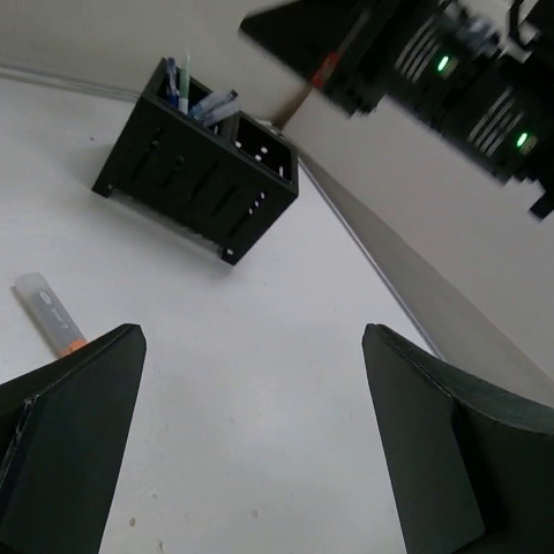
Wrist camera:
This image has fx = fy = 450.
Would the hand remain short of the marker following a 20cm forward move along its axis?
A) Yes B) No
B) No
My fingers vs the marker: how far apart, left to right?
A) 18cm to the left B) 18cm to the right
A) 18cm to the left
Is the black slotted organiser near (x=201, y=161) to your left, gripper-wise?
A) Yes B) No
A) Yes
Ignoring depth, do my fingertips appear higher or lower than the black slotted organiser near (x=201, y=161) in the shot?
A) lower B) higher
A) lower
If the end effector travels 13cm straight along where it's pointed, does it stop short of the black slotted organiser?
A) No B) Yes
B) Yes
